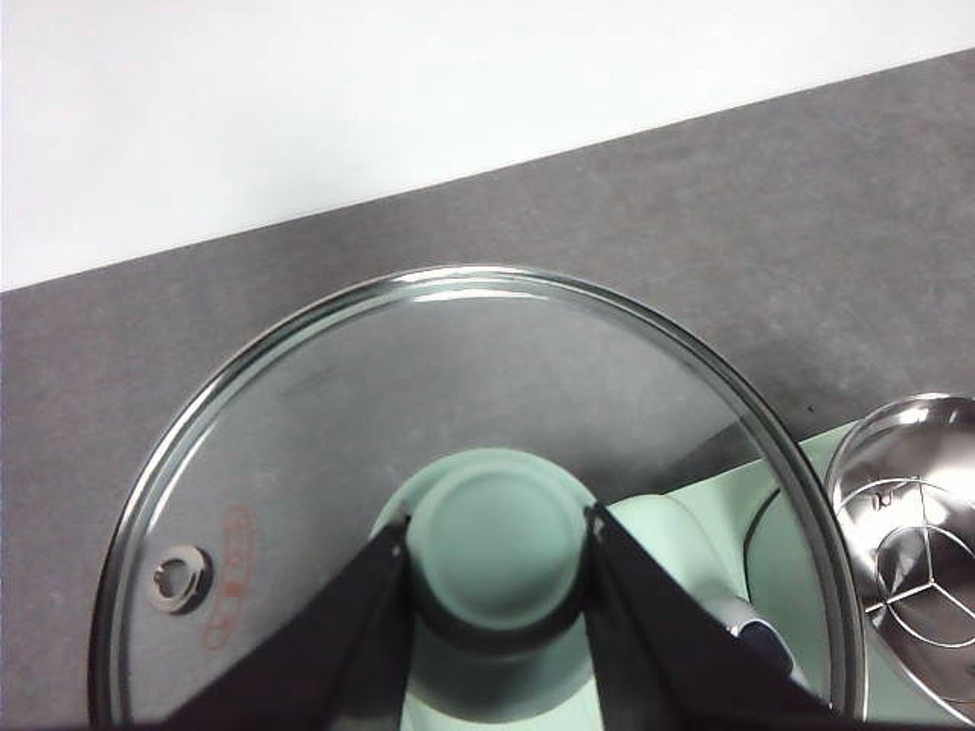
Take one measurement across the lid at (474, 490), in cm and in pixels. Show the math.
True span ≈ 15.1 cm
Edge pixels: (129, 496), (816, 485)
Span in pixels = √((816 − 129)² + (496 − 485)²) = 687 px
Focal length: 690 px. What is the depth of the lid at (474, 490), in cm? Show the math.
Depth = focal length × true span / span in pixels = 690 × 15.1 / 687 = 15.2 cm
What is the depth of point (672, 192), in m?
0.58
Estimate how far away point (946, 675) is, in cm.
32.0
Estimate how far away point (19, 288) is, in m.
0.49
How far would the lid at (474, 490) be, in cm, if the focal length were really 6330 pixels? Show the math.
Depth = focal length × true span / span in pixels = 6330 × 15.1 / 687 = 139.1 cm
